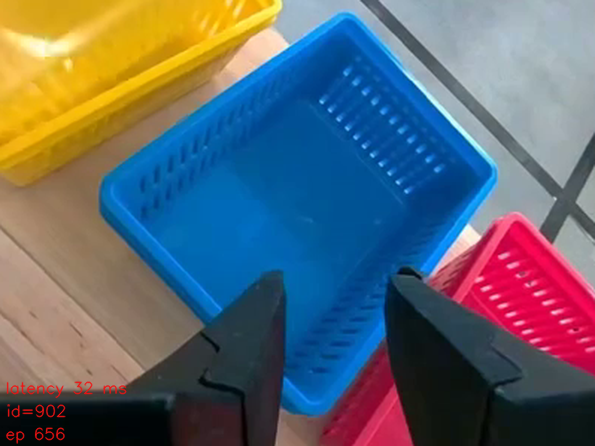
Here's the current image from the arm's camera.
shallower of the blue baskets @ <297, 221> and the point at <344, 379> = The point at <344, 379>
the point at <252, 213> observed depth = 251 mm
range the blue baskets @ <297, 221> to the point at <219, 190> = 44 mm
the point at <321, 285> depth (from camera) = 253 mm
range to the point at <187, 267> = 230 mm
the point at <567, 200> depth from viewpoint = 1701 mm
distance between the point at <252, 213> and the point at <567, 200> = 1748 mm
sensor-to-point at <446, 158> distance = 252 mm
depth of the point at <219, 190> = 248 mm
